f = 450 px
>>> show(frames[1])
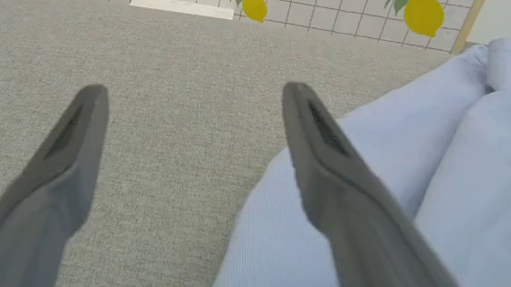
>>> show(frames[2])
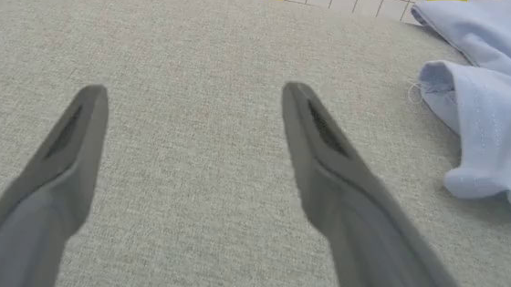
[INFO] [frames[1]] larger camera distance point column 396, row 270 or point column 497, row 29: Point column 497, row 29
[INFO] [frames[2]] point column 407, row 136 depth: 29 cm
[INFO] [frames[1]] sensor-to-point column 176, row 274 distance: 21 cm
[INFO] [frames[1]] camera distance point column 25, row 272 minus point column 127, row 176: -18 cm
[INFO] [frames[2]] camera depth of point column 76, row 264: 19 cm
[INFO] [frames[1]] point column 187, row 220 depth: 23 cm
